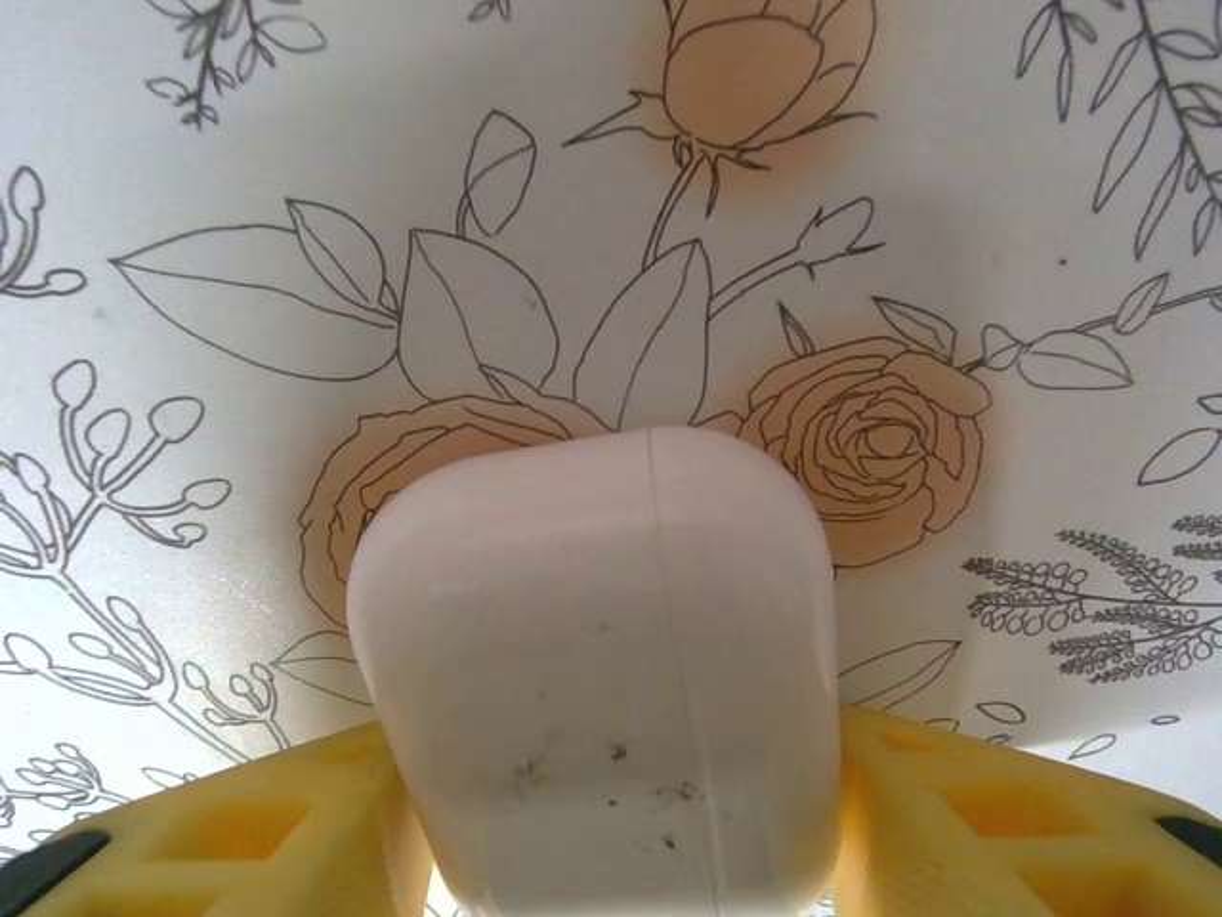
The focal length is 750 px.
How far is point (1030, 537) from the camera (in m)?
0.081
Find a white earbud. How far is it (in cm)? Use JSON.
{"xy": [592, 621], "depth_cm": 6.1}
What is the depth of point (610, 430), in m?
0.075
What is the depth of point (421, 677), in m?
0.064
